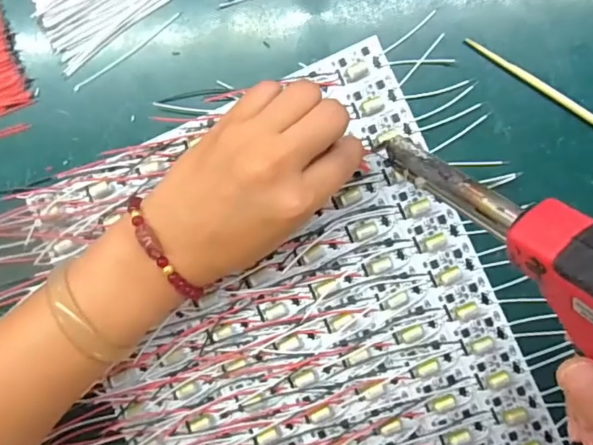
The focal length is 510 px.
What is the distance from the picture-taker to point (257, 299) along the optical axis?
0.318 metres

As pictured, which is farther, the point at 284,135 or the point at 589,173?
the point at 589,173

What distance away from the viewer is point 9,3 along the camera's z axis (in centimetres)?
31.4

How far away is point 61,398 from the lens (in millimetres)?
265

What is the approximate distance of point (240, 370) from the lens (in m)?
0.321

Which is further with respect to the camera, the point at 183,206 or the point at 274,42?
the point at 274,42

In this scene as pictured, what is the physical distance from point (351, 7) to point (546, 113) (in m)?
0.134

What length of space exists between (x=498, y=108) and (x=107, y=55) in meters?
0.245

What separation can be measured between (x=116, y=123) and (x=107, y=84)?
1.03 inches

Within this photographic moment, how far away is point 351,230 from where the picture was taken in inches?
12.38

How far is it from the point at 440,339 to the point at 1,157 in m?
0.301

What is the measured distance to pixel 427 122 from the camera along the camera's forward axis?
308 millimetres

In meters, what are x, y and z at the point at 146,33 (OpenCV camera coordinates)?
(-0.095, -0.120, 0.312)

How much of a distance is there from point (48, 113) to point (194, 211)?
146 millimetres

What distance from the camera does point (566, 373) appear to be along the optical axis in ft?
0.725

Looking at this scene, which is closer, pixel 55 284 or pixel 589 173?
pixel 55 284

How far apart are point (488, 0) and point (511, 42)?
29 millimetres

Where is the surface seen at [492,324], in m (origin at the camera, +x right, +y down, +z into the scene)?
(0.118, 0.061, 0.315)

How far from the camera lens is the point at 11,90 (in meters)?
0.317

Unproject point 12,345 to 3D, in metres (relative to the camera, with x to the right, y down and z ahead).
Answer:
(-0.137, 0.059, 0.247)

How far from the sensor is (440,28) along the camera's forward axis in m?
0.302
